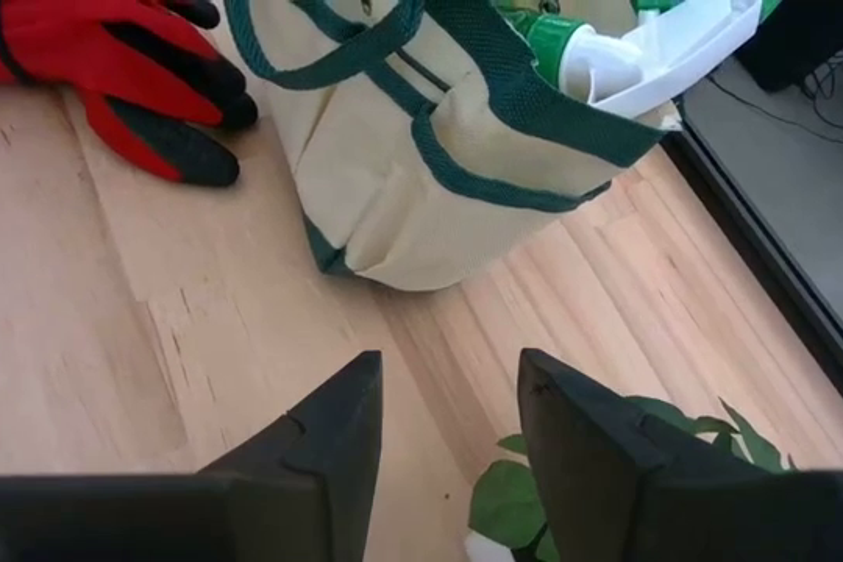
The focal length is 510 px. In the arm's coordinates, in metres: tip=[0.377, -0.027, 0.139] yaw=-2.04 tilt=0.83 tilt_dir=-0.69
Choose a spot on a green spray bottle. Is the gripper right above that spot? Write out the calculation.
Green spray bottle: at (597, 56)
Going straight down, the gripper lands at: (352, 454)
Gap right in the picture ≈ 0.063 m
Gap up in the picture ≈ 0.125 m
Picture right, in the arm's axes = (cos(yaw), sin(yaw)) = (cos(-2.04), sin(-2.04)) = (-0.452, -0.892)
Picture up, in the arm's axes = (-sin(yaw), cos(yaw)) = (0.892, -0.452)
Move = gap right · picture right + gap up · picture up = 0.063 · (-0.452, -0.892) + 0.125 · (0.892, -0.452) = (0.083, -0.113) m
Target = tip + move = (0.377, -0.027) + (0.083, -0.113) = (0.460, -0.140) m
Distance to move = √(0.083² + (-0.113)²) = 0.140 m
Lined up (within 0.02 m)? 0.140 ≥ 0.02, so no
